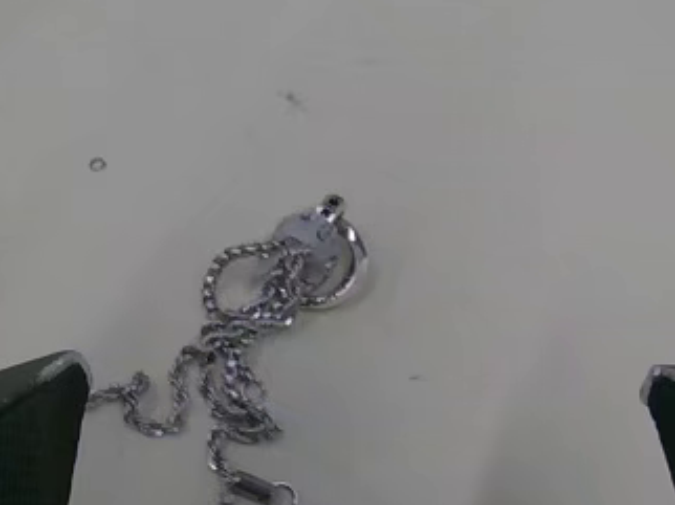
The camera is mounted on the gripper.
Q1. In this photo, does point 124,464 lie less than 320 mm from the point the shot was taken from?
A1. yes

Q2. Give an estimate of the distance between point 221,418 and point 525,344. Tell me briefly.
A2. The vector from point 221,418 to point 525,344 has a length of 59 mm.

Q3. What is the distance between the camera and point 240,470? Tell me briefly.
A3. The depth of point 240,470 is 134 mm.

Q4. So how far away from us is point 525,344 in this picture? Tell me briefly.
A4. Point 525,344 is at a depth of 157 mm.

